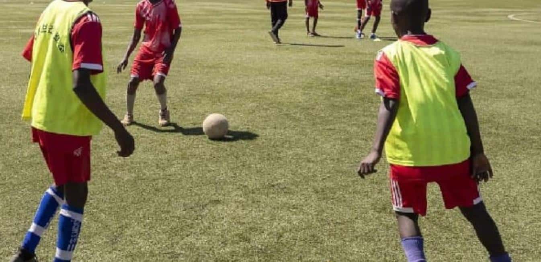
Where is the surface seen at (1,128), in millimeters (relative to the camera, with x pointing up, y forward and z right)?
(26, 8539, -3499)

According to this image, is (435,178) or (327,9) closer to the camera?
(435,178)

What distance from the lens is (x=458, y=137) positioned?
3674 millimetres

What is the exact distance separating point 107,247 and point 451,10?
3406 cm

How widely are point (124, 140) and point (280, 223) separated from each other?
1907 millimetres

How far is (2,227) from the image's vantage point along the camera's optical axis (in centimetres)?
527

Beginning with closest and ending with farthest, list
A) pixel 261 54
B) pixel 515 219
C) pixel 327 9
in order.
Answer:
pixel 515 219
pixel 261 54
pixel 327 9

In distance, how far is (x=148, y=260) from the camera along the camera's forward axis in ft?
15.4

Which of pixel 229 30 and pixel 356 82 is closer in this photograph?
pixel 356 82

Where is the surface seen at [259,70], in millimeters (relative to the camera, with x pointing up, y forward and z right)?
(1284, 13805, -232)

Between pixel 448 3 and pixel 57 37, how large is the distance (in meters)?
42.6

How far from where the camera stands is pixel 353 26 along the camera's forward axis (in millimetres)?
25234

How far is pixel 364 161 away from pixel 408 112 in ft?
1.20

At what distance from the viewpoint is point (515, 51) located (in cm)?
1738

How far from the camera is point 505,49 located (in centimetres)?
1803

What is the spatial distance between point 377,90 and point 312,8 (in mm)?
18425

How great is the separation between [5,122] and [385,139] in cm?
669

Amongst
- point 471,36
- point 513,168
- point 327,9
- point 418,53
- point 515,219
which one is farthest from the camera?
point 327,9

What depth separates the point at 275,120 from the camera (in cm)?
913

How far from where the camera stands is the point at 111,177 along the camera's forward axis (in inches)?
260

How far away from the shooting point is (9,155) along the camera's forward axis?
734 centimetres

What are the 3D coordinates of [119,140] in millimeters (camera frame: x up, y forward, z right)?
(-56, 3961, -913)

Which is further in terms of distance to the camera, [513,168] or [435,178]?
[513,168]
